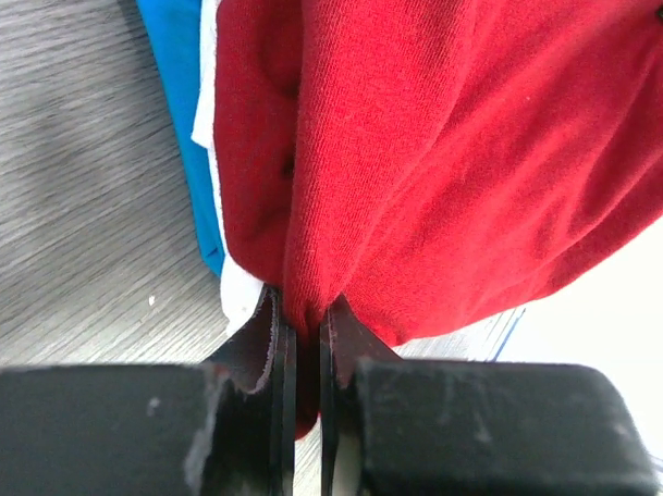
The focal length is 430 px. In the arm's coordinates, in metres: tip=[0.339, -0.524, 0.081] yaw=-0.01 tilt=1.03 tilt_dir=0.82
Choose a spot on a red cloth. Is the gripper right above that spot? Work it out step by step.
Red cloth: at (429, 87)
Going straight down, the gripper lands at: (213, 263)
Gap right in the image ~ 0.010 m
Gap up in the image ~ 0.065 m
Image right, in the arm's axes = (cos(yaw), sin(yaw)) = (cos(-0.01), sin(-0.01)) = (1.000, -0.010)
Image up, in the arm's axes = (-sin(yaw), cos(yaw)) = (0.010, 1.000)
Move = gap right * image right + gap up * image up = 0.010 * (1.000, -0.010) + 0.065 * (0.010, 1.000) = (0.011, 0.065) m
Target = tip + move = (0.339, -0.524) + (0.011, 0.065) = (0.350, -0.459) m
Distance to move = sqrt(0.011**2 + 0.065**2) = 0.066 m
Lined up (within 0.02 m)? 0.066 >= 0.02, so no
